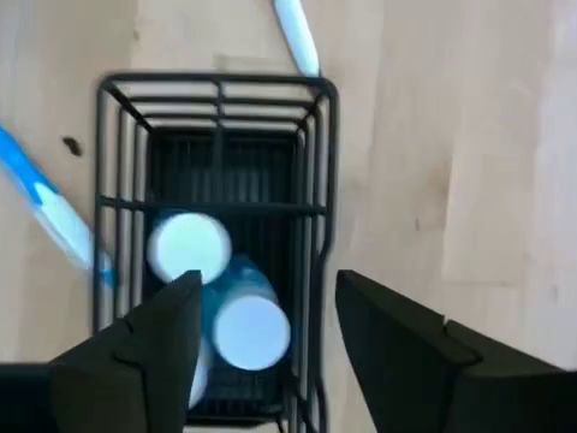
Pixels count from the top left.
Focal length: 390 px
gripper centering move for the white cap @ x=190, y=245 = 2.2 centimeters to the left and 1.0 centimeters up.
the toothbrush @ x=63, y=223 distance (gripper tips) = 14.4 centimeters.
